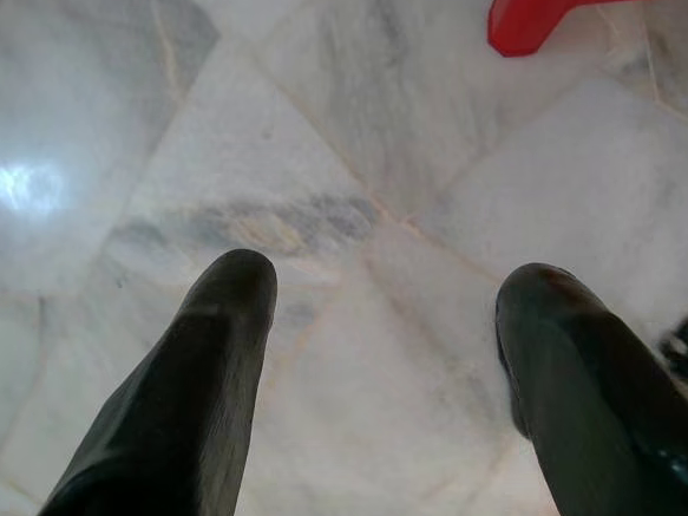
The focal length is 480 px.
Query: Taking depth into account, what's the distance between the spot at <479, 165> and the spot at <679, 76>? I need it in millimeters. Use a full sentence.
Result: The distance from the spot at <479, 165> to the spot at <679, 76> is 270 mm.
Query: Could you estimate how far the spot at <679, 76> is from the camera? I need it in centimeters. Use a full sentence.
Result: The camera sees the spot at <679, 76> at a depth of 60 cm.
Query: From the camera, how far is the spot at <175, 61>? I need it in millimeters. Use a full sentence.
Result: The estimated depth of the spot at <175, 61> from the camera is 694 mm.
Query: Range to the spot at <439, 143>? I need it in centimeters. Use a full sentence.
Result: In camera coordinates, the spot at <439, 143> has a depth of 64 cm.
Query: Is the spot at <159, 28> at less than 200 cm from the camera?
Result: yes
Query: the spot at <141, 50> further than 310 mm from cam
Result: yes
